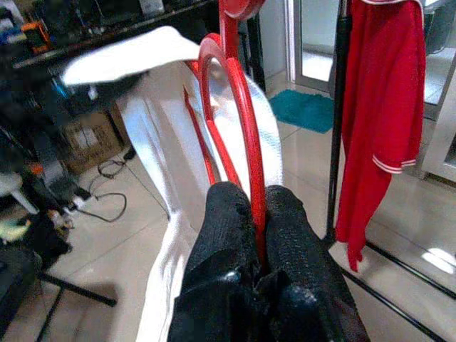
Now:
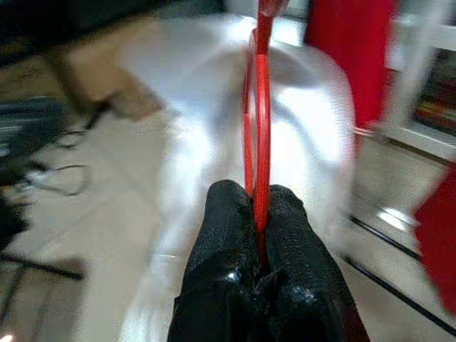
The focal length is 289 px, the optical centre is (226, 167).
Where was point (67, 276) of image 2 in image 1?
[101, 301]
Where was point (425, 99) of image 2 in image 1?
out of view
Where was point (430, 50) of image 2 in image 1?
out of view
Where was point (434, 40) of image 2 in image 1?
out of view
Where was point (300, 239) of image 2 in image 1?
on the gripper
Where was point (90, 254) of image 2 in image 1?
[124, 280]
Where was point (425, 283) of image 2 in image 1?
out of view
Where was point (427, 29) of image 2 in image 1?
out of view
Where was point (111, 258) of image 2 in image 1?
[143, 285]
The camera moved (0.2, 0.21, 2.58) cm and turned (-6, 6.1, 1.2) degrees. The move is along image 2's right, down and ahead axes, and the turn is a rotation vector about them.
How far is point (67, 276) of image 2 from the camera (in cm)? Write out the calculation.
Match in image 1: (101, 301)
Lens distortion: small
Without the rotation = (101, 301) rotated by (6, -6.1, -1.2) degrees = (72, 275)
Shift in x = 72 − 67 = 5 px, too small to triangulate
Estimated depth ≈ 92.5 cm
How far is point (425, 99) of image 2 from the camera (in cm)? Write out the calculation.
Match in image 1: out of view, so can't triangulate
Estimated depth ≈ 103.0 cm
